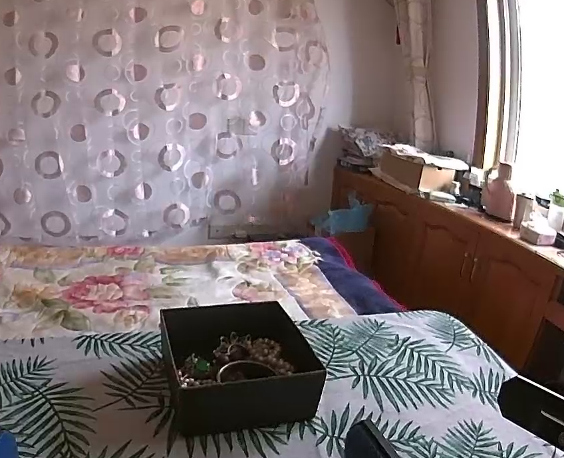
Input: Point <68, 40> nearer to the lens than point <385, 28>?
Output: Yes.
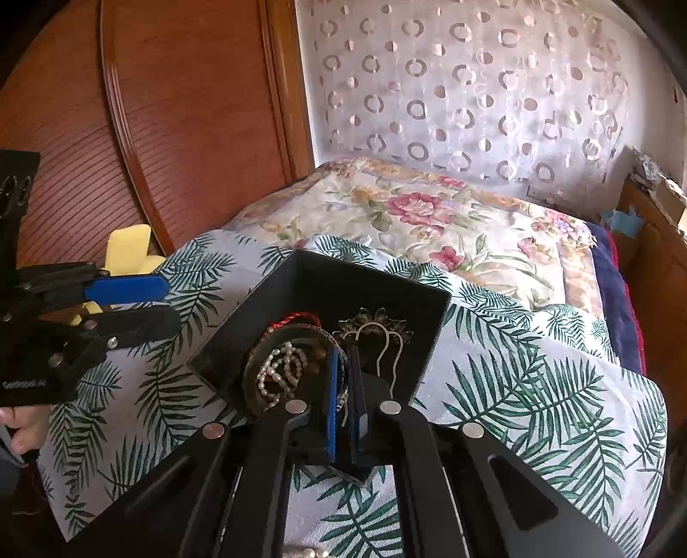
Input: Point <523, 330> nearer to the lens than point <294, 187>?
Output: Yes.
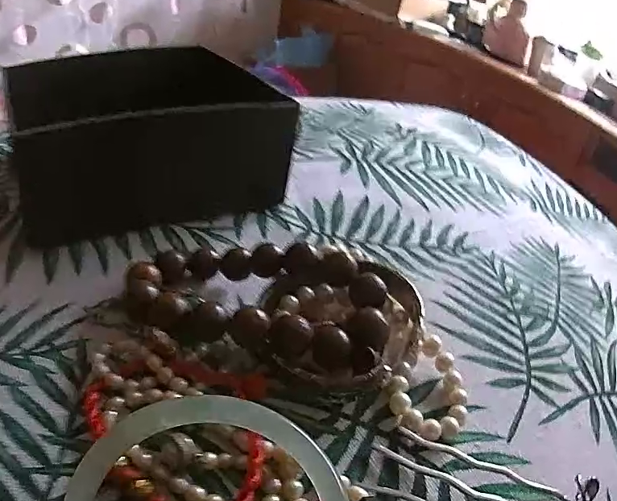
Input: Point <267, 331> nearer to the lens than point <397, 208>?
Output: Yes.
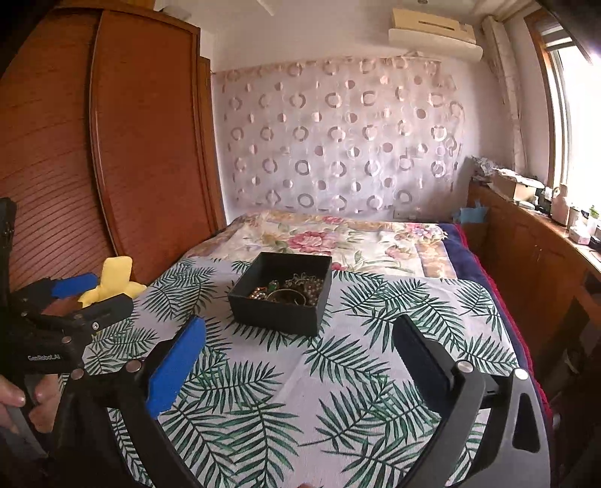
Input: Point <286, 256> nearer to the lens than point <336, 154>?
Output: Yes.
